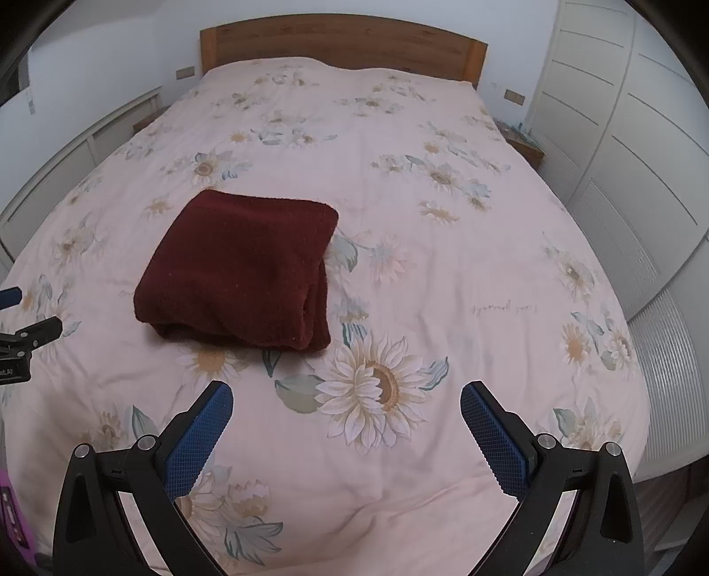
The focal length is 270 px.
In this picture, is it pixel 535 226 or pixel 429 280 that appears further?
pixel 535 226

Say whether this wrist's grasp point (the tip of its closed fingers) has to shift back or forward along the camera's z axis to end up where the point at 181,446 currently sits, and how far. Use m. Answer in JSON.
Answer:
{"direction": "back", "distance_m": 0.067}

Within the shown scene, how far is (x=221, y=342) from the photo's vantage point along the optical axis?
309mm

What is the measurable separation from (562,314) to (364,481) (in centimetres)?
42.1

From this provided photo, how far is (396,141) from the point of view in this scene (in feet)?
2.232

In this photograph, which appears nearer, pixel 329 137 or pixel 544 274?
pixel 544 274

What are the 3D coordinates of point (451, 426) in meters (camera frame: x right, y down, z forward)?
(0.116, 0.143, 0.271)

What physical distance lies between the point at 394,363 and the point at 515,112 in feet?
7.088

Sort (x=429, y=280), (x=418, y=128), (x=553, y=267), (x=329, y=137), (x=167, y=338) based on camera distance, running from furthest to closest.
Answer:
1. (x=418, y=128)
2. (x=329, y=137)
3. (x=553, y=267)
4. (x=429, y=280)
5. (x=167, y=338)

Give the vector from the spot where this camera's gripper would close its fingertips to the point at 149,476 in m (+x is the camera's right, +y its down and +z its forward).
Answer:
(-0.052, 0.009, -0.085)

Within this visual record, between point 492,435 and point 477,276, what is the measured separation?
369 mm

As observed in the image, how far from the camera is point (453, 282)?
1.272ft

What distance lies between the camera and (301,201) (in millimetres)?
364

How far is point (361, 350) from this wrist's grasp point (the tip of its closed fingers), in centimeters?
19.5

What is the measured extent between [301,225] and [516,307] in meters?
0.343

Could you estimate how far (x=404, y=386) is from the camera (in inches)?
11.74

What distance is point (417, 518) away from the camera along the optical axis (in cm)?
21.1

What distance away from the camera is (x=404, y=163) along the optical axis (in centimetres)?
59.1

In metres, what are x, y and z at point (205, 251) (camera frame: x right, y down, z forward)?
(-0.171, -0.058, 0.290)

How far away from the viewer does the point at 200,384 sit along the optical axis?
0.902ft

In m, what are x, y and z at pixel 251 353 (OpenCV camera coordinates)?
(-0.117, 0.063, 0.306)

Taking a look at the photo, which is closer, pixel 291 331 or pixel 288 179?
pixel 291 331

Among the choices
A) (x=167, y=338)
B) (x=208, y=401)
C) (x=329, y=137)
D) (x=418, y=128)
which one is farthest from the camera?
(x=418, y=128)

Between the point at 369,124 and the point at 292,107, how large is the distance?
31.9 centimetres

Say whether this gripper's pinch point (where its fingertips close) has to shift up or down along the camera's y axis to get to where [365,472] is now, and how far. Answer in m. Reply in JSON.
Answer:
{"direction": "down", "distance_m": 0.142}

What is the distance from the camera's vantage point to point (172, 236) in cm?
29.9
